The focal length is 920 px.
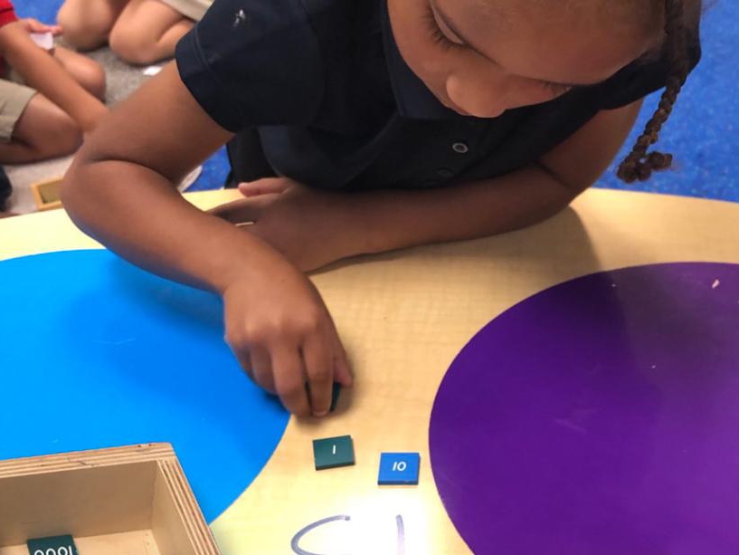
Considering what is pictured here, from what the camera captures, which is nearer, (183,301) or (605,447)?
(605,447)

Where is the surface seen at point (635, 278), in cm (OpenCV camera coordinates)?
(18, 0, 61)

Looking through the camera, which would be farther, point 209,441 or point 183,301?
point 183,301

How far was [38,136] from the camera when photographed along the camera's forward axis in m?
1.45

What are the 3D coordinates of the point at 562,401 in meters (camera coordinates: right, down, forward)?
(0.11, 0.07, 0.53)

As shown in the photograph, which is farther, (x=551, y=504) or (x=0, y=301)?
(x=0, y=301)

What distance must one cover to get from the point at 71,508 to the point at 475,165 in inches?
14.9

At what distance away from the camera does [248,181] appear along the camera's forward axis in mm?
883

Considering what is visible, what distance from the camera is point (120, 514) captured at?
446 millimetres

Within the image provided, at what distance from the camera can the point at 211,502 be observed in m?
0.47

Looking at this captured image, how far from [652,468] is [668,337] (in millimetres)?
109

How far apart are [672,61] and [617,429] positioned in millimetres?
204

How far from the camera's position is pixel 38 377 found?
21.5 inches

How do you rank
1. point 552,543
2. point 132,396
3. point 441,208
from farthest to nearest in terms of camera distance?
point 441,208
point 132,396
point 552,543

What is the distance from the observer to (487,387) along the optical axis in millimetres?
535

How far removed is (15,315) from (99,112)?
3.05 ft

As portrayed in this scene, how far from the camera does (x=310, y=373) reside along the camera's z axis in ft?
1.67

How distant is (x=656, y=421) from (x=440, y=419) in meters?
0.12

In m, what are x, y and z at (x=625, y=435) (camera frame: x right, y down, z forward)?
(0.14, 0.09, 0.51)

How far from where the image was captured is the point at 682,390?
53 cm

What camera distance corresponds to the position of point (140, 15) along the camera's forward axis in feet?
5.34

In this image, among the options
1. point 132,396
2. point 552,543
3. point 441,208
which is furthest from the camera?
point 441,208

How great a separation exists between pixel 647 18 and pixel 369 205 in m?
0.27
